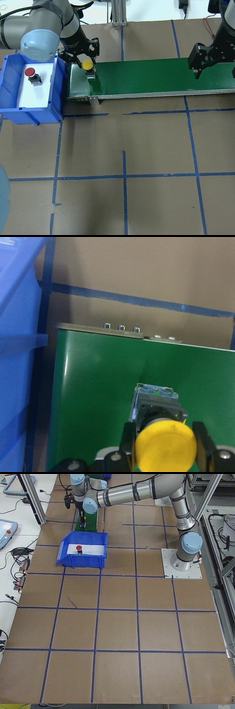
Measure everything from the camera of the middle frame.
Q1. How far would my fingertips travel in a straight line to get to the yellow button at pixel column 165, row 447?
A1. Roughly 1.3in.

